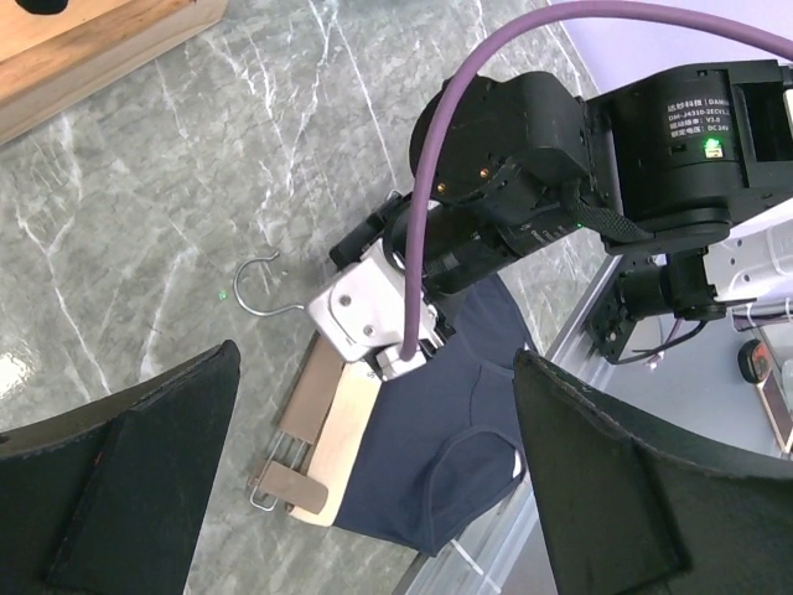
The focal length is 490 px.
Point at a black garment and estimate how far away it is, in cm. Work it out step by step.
Pixel: (441, 439)
Opposite edges: (412, 547), (501, 280)
Apparent size = sqrt((501 - 412)**2 + (547 - 280)**2) = 281 px
Actual size ~ 27.3 cm
Distance = focal length * actual size / apparent size = 490 * 27.3 / 281 = 47.6 cm
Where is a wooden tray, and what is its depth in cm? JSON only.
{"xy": [58, 58], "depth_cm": 27.7}
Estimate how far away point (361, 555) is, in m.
0.385
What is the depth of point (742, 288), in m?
0.492
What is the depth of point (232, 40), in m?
0.398
